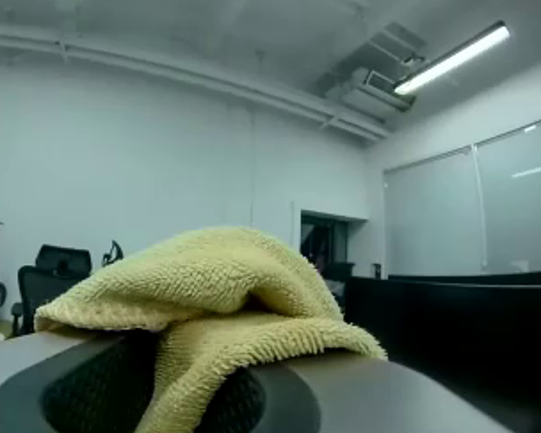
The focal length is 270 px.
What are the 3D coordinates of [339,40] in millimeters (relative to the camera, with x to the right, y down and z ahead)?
(883, -1894, 2740)

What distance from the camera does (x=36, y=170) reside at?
1667 millimetres

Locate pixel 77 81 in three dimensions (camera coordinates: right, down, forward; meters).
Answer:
(-1.766, -1.288, 1.878)

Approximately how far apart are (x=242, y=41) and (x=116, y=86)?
1523 millimetres

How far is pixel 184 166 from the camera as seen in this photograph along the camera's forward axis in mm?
2427

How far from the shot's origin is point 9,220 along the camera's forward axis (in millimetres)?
1528

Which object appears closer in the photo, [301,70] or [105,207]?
[105,207]

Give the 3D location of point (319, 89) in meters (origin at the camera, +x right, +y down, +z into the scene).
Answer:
(0.732, -1.656, 3.514)

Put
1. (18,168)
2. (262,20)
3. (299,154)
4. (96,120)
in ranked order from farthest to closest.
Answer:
(299,154) > (262,20) > (96,120) > (18,168)

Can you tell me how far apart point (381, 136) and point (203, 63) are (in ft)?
8.23

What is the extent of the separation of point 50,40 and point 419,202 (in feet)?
13.48

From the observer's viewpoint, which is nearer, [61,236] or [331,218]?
[61,236]

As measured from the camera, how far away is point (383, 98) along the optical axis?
3.11m

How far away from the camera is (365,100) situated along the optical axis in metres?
3.15

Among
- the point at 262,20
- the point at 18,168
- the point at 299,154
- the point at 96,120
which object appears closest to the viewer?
the point at 18,168

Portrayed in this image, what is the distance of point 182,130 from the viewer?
244.1 cm

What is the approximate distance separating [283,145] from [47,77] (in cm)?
265.6

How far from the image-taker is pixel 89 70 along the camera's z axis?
1.95 m

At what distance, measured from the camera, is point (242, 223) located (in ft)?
8.93

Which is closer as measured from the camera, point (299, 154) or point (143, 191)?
point (143, 191)

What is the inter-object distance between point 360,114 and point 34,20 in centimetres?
382.2

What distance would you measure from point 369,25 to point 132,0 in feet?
7.80

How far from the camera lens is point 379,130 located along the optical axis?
339.0 cm
